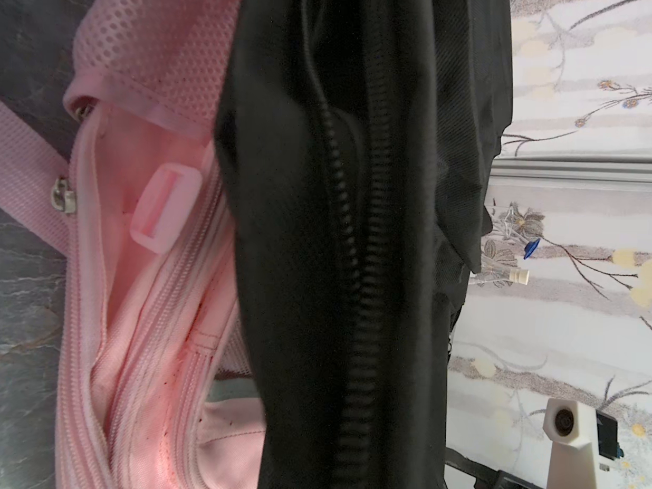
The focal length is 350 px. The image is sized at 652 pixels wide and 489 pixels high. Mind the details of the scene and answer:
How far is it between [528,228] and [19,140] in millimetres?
798

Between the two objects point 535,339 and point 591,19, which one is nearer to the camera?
point 591,19

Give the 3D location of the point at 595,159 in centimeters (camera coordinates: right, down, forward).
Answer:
(54.6, -16.1, 64.5)

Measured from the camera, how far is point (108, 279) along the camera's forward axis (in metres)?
0.144

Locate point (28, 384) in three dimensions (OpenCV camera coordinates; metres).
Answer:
(-0.116, 0.052, 0.159)

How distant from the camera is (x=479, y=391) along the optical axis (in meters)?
0.698

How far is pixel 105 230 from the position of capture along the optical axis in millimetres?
143

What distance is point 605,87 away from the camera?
493mm

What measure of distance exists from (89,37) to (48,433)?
0.487 ft

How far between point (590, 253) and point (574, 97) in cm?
29.2

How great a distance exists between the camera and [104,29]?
5.08 inches

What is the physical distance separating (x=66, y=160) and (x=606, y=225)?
81.6 centimetres

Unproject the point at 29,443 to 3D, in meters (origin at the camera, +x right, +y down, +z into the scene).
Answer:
(-0.118, 0.075, 0.162)

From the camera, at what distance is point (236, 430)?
179mm

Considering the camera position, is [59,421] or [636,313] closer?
[59,421]

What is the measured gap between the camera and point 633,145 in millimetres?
578

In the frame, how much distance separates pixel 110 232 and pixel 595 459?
12.78 inches

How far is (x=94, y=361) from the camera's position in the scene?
14.6 centimetres

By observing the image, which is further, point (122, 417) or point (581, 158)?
point (581, 158)

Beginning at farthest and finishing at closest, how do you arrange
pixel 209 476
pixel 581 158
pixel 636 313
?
pixel 581 158 > pixel 636 313 > pixel 209 476

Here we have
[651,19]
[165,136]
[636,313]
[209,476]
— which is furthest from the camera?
[636,313]

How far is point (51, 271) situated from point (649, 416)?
80.1 centimetres

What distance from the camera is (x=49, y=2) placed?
14.8 cm
